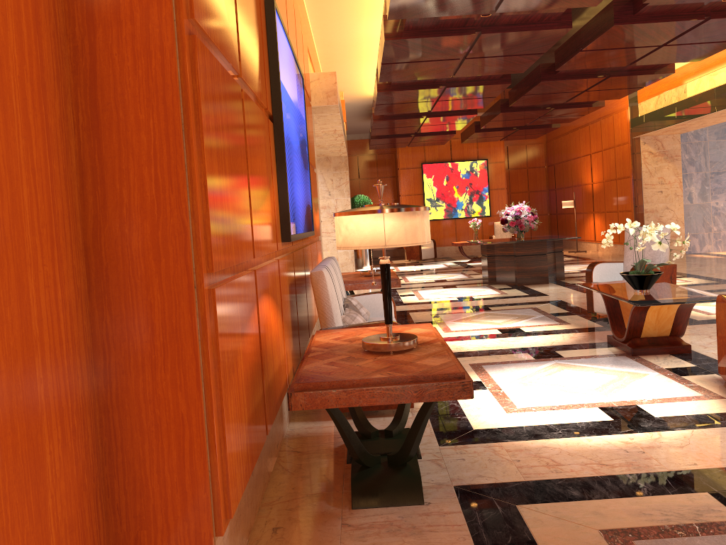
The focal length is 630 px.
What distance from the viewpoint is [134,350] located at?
6.34 ft

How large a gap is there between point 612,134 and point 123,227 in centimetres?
1561

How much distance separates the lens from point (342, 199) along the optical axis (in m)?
14.2

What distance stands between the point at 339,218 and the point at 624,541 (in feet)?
5.59

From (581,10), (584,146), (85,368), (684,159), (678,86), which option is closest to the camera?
(85,368)

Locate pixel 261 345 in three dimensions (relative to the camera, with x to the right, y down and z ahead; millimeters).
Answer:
(-454, 440, 2825)

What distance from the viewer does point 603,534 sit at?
234cm

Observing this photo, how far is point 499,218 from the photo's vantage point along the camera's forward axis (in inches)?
747

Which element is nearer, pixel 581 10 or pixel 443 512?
pixel 443 512

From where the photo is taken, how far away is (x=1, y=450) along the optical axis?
142 cm

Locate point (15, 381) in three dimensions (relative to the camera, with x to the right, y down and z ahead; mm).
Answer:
(-830, 320, 1499)

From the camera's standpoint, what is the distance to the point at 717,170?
14.4 metres

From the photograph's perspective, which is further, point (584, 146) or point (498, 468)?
point (584, 146)

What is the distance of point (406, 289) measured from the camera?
10902 millimetres

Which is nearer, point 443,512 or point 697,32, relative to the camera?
point 443,512

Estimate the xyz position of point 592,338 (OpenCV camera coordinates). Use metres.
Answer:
(2.14, 0.85, 5.86)

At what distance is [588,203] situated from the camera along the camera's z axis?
17.6 m

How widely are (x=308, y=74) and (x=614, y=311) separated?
4.17 m

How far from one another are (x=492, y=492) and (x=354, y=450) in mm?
628

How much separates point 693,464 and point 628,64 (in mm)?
8248

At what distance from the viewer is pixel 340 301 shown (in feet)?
14.6

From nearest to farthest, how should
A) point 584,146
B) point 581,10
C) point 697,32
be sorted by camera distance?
point 697,32 → point 581,10 → point 584,146

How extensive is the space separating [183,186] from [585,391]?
325cm
